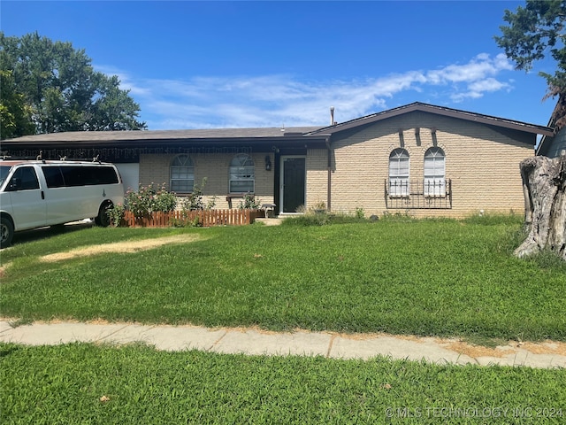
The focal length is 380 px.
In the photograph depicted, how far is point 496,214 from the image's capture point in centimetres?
1255

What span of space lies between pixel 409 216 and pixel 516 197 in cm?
351

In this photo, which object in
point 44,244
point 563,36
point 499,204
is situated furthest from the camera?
point 563,36

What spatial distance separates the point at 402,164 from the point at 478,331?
1040cm

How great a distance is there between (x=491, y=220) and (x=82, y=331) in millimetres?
11368

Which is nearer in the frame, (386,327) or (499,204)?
(386,327)

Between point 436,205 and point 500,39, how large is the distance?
1277 centimetres

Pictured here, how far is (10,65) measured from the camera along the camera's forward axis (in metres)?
38.6

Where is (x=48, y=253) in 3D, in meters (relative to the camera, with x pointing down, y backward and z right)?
(0.91, -8.48, -5.18)

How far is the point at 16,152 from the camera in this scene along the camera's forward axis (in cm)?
1683

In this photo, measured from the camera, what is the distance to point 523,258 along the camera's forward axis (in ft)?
19.9

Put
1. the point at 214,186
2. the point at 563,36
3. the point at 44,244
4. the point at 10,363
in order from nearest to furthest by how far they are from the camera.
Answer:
the point at 10,363 < the point at 44,244 < the point at 214,186 < the point at 563,36

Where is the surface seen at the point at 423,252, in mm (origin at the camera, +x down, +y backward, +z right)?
(707, -6750, 2463)

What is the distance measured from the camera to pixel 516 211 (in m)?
12.7

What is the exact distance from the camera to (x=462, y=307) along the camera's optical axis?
14.7 ft

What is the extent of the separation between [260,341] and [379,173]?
1088 centimetres

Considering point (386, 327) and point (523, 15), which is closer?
point (386, 327)

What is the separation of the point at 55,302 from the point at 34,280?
1.42 meters

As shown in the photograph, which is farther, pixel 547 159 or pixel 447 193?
pixel 447 193

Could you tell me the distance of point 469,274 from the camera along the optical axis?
555cm

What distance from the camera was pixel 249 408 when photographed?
8.59 ft

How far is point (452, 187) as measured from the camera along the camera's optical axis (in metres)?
13.3

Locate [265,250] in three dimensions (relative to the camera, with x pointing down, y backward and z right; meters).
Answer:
(0.74, -7.59, -0.34)
